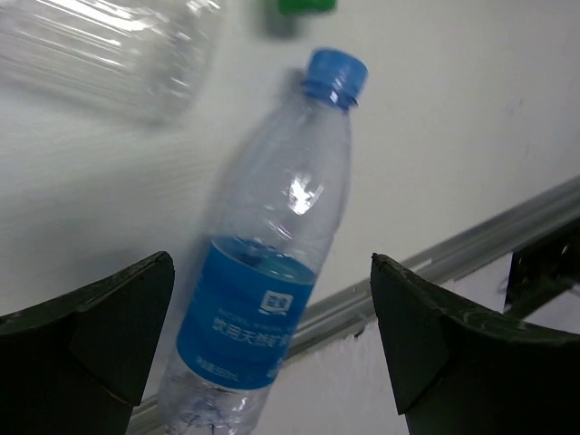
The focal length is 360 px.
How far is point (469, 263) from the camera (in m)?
0.358
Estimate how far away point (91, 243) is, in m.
0.188
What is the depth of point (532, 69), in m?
0.317
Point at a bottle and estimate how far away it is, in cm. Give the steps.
Position in the image: (281, 219)
Opposite edges: (217, 228), (321, 268)
Size in the image = √((321 - 217)² + (268 - 228)²) = 111 px
Physical size ≈ 6.1 cm
Distance from the camera = focal length · physical size / size in the image = 360 · 6.1 / 111 = 19.8 cm
